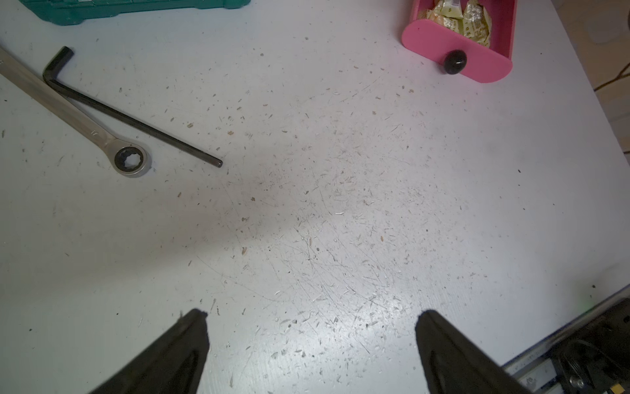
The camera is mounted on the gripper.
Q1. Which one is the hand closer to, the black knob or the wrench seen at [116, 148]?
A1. The wrench.

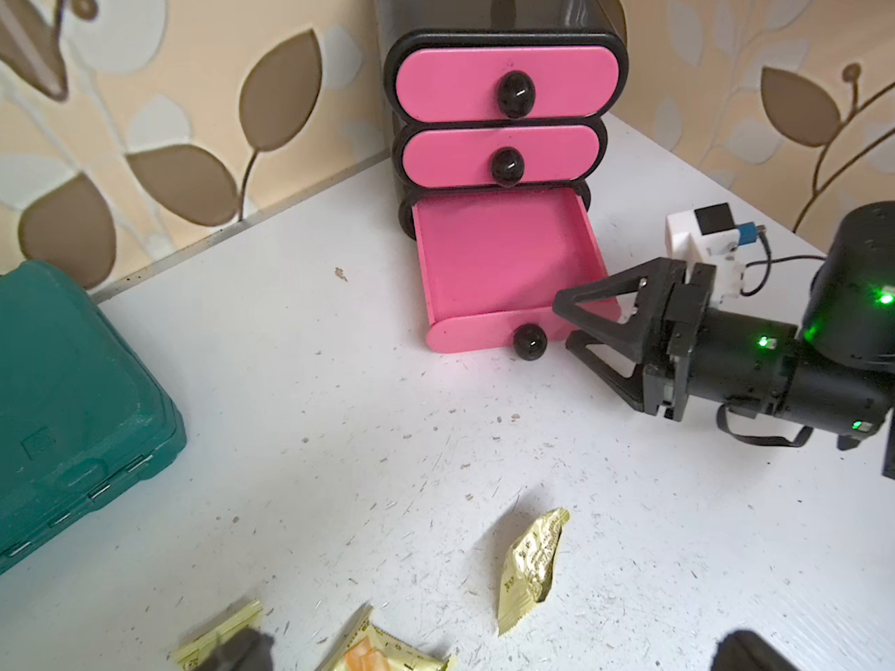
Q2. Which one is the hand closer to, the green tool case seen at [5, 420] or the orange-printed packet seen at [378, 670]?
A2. The orange-printed packet.

